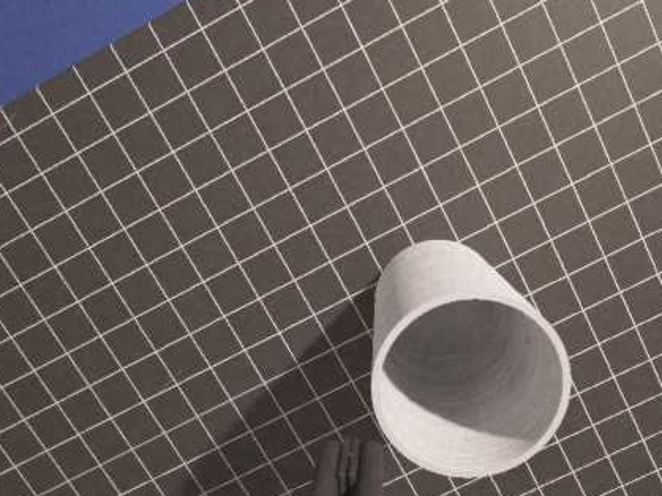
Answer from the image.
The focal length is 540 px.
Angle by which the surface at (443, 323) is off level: 0 deg
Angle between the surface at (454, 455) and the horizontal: 90 deg
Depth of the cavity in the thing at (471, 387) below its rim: 12.2 cm
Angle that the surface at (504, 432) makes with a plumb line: 0 deg
